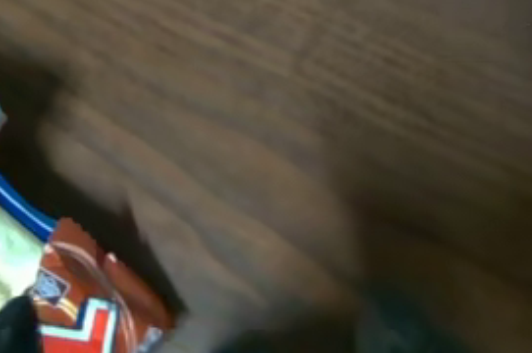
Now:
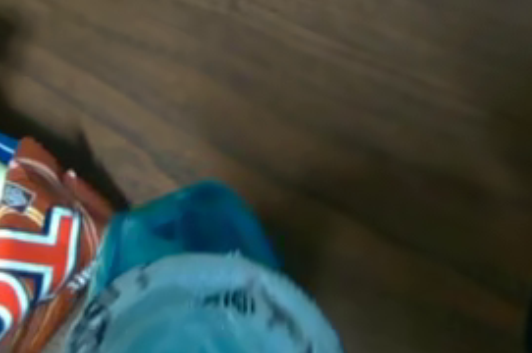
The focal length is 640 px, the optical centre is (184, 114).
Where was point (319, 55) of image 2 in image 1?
[391, 129]
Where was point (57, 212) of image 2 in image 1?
[93, 305]
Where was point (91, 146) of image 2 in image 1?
[136, 218]
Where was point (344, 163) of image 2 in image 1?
[414, 257]
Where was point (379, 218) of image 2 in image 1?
[451, 324]
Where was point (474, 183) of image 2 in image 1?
out of view
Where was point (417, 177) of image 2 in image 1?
[497, 279]
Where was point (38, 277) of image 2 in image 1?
out of view
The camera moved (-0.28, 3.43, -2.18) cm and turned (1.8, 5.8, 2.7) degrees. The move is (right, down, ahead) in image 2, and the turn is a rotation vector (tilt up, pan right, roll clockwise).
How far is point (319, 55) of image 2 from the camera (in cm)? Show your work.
Same point in image 1: (391, 129)
Lens distortion: small
With the camera's turn undone = (391, 129) rotated by (-1.8, -5.8, -2.7) degrees = (323, 140)
Disparity in y = 140 - 55 = 85 px
Pixels from centre = 140 - 114 = 26 px
Depth = (focal length * move down - pixels from centre * move ahead) / disparity = (640 * 3.43 - 26 * (-2.18)) / 85 = (2195.2 - (-56.68)) / 85 = 2251.88 / 85 = 26.5 cm
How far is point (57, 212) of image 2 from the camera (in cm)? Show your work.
Same point in image 1: (93, 305)
Lens distortion: small
With the camera's turn undone = (93, 305) rotated by (-1.8, -5.8, -2.7) degrees = (34, 337)
Disparity in y = 337 - 212 = 125 px
Pixels from centre = 337 - 114 = 223 px
Depth = (focal length * move down - pixels from centre * move ahead) / disparity = (640 * 3.43 - 223 * (-2.18)) / 125 = (2195.2 - (-486.14)) / 125 = 2681.34 / 125 = 21.5 cm
